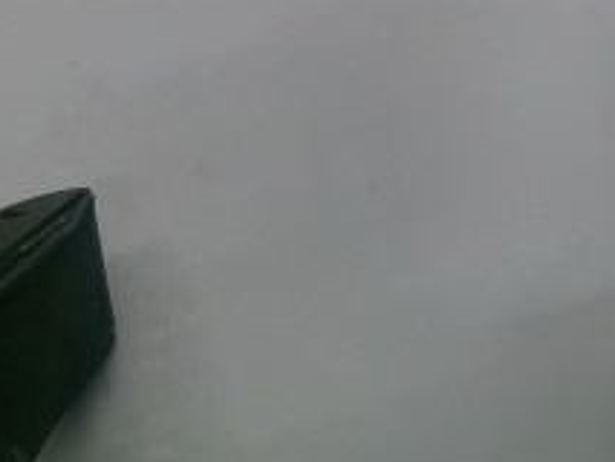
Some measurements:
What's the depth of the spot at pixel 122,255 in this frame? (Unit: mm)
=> Approximately 119 mm.
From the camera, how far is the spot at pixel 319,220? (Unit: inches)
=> 4.9 in or so.
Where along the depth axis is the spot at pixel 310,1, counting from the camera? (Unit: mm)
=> Looks like 140 mm.
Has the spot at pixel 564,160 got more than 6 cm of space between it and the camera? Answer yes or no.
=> yes
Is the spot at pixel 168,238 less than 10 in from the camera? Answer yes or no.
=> yes
